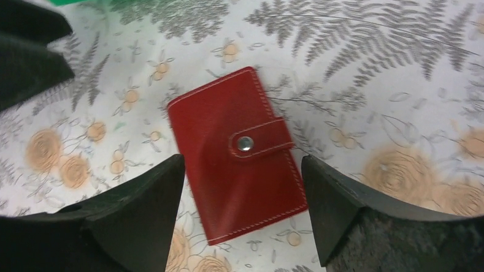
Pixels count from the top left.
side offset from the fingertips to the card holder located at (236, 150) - left: 0.4 centimetres
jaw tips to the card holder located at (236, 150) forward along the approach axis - 1.8 centimetres
